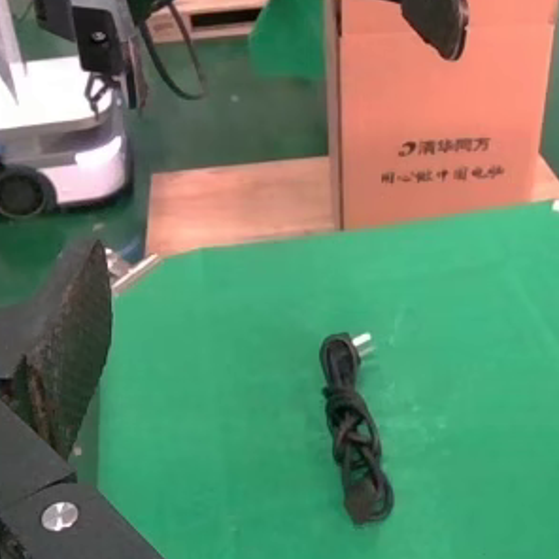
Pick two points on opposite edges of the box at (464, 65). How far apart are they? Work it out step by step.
Physical span: about 44.6 cm
Endpoints: (329, 71), (548, 62)
Span in pixels = sqrt((548 - 329)^2 + (71 - 62)^2) = 219 px
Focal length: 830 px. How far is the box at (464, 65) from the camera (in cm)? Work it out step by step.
Distance from the camera = focal length * physical span / span in pixels = 830 * 44.6 / 219 = 169.0 cm
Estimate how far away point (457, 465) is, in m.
0.716
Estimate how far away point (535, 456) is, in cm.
72.1
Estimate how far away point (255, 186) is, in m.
2.343
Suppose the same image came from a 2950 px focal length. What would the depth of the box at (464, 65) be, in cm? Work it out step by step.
Distance from the camera = focal length * physical span / span in pixels = 2950 * 44.6 / 219 = 600.8 cm
